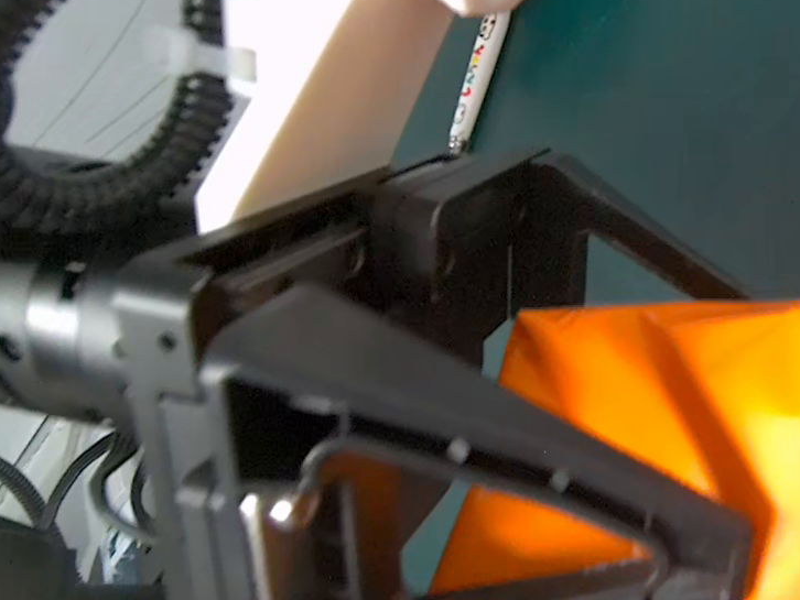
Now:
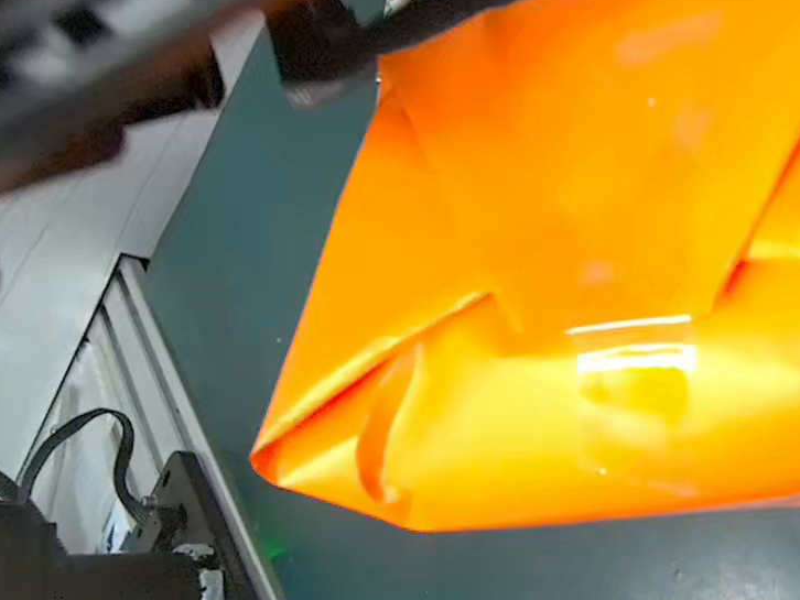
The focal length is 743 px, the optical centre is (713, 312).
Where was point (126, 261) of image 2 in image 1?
hidden
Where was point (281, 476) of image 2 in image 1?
out of view
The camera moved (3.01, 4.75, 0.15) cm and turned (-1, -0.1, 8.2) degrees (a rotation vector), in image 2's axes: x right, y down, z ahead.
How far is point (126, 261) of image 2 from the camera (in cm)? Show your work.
Match in image 1: hidden, so can't triangulate
Depth: about 56.6 cm
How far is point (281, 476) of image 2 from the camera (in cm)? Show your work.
Match in image 1: out of view, so can't triangulate
Depth: about 12.3 cm
